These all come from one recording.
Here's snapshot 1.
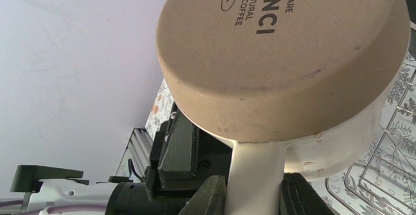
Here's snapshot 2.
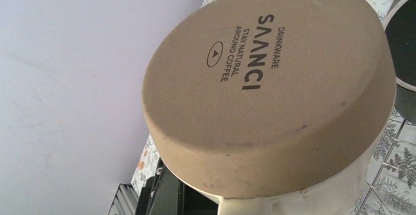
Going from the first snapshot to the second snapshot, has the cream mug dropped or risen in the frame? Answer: Dropped
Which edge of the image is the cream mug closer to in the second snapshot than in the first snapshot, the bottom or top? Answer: Bottom
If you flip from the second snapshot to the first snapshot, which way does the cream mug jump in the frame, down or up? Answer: Up
